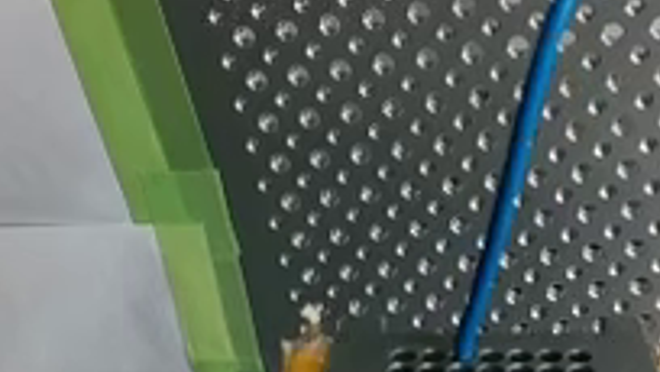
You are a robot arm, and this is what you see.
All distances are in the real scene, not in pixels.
[request] Distance between the point at (289, 147) and the point at (59, 189) please
Use a full sentence.
[reply] The distance from the point at (289, 147) to the point at (59, 189) is 12.4 cm.
[request] Measure how far the point at (289, 205) and the point at (545, 208) are from each other. Use a full sentence.
[reply] The Euclidean distance from the point at (289, 205) to the point at (545, 208) measures 12.3 cm.
[request] How far does the camera sit from the point at (40, 234)? Use a full sentence.
[reply] The picture puts the point at (40, 234) at a depth of 52.5 cm.
[request] So how far is the point at (108, 370) from the point at (40, 234)? Use a full sentence.
[reply] The straight-line distance between the point at (108, 370) and the point at (40, 234) is 8.6 cm.
[request] The point at (289, 147) vs the point at (108, 370), which is nearer the lens? Use a full sentence.
[reply] Comparing the point at (289, 147) and the point at (108, 370), the smaller distance from the camera belongs to the point at (289, 147).
